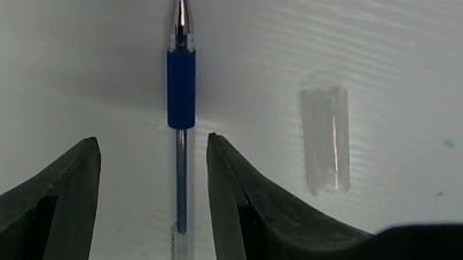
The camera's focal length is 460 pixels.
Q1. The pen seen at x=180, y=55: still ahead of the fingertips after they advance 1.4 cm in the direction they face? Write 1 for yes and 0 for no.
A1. 1

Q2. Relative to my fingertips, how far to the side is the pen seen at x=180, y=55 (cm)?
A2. right 1.0 cm

